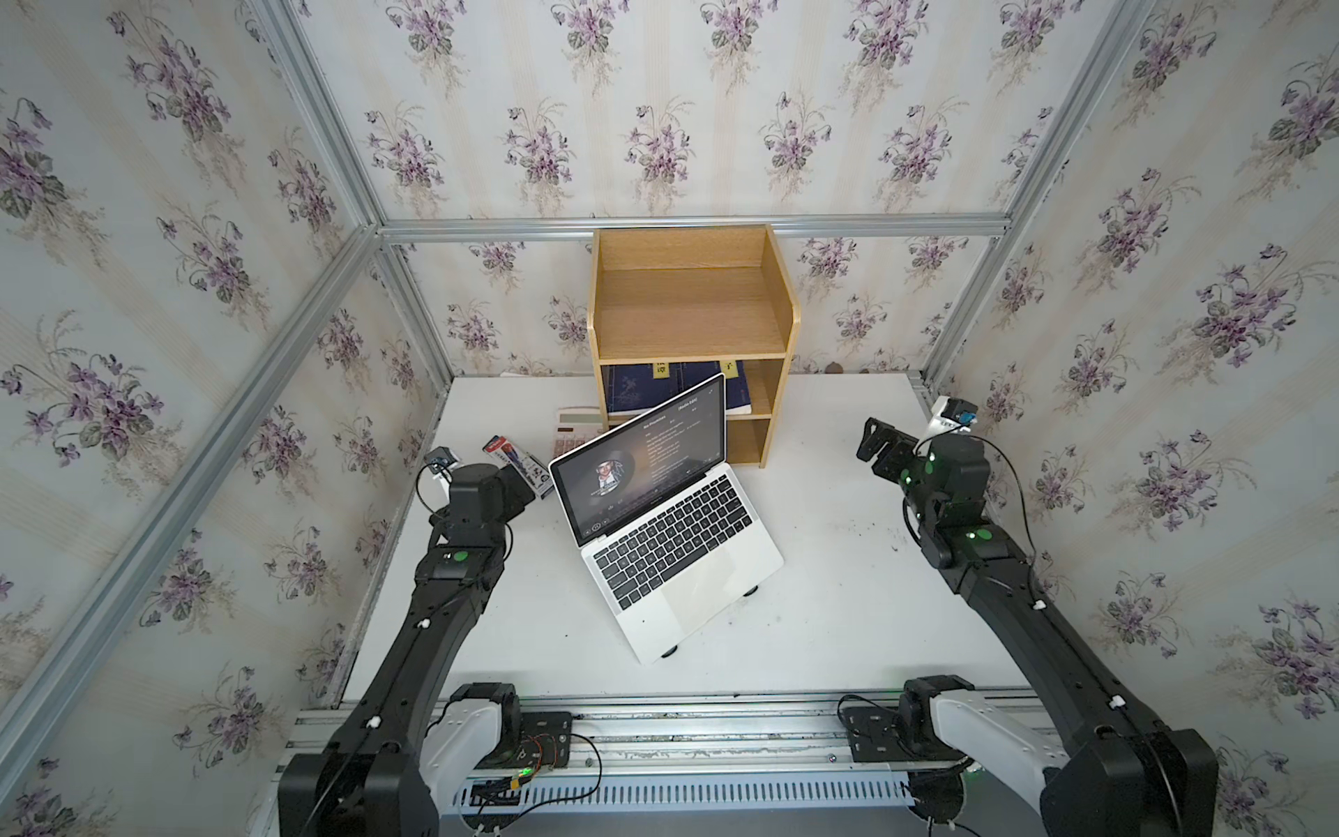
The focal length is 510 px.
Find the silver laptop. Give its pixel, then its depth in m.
(654, 505), 0.864 m
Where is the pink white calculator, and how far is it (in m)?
(573, 425), 1.098 m
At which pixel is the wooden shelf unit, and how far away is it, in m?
(724, 296), 0.915 m
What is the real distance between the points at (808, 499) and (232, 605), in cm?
90.7
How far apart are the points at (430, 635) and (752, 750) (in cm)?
50.5
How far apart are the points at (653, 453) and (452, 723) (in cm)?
42.4
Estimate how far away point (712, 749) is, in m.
0.74
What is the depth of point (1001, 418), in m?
1.05
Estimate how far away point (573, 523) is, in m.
0.77
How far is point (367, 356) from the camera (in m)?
0.96
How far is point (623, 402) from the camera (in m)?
0.94
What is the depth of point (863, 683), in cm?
79.2
